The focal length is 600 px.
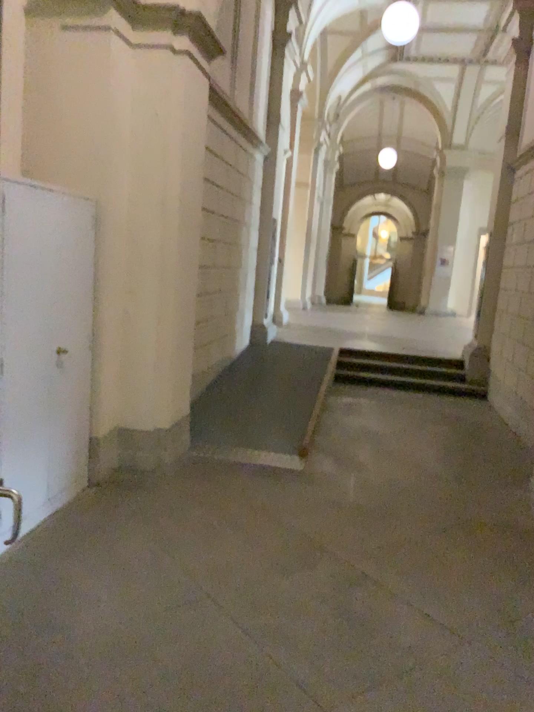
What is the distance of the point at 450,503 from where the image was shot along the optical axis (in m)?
4.19

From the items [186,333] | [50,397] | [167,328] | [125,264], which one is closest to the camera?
[50,397]

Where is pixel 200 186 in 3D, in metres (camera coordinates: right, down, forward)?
(-0.49, -1.22, 4.47)

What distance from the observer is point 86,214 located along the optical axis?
351 centimetres

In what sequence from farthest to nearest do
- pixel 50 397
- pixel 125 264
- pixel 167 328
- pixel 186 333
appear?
pixel 186 333, pixel 167 328, pixel 125 264, pixel 50 397

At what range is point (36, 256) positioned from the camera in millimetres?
3061

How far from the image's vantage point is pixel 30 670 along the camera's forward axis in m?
2.22

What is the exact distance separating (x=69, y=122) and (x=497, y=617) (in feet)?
12.0

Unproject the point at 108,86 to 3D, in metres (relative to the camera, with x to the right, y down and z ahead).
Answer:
(-0.98, -1.63, 3.71)

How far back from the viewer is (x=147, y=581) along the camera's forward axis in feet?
9.57

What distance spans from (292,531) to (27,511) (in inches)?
58.8

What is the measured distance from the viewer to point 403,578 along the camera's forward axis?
3143 millimetres

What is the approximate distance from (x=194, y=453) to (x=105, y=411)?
0.97m

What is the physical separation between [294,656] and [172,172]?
10.2ft

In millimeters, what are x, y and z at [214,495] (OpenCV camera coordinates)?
(-351, 994, 4031)

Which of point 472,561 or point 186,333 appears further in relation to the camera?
point 186,333

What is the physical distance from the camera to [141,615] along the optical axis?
8.68ft

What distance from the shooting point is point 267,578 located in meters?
3.03

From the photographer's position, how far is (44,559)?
9.91ft

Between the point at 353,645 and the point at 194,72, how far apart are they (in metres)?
3.69

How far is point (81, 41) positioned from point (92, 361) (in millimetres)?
1956

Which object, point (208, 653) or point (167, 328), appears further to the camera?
point (167, 328)

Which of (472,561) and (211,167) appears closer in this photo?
(472,561)
